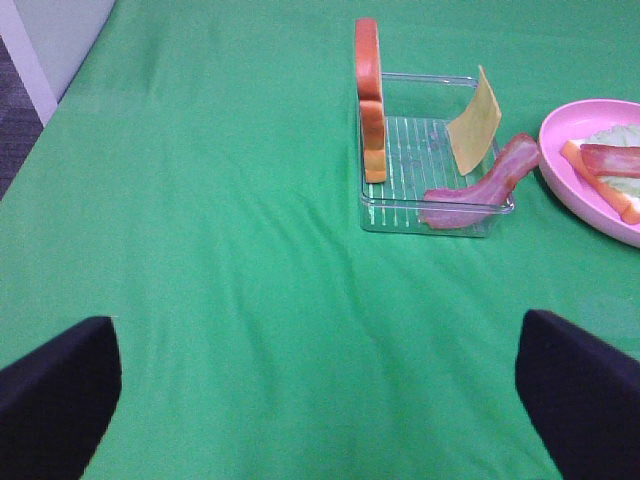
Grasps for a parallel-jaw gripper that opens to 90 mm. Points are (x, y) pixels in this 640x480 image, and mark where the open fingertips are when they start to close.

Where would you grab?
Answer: [[467, 87], [494, 143]]

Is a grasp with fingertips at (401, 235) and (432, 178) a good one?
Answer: Yes

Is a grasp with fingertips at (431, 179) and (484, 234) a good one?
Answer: Yes

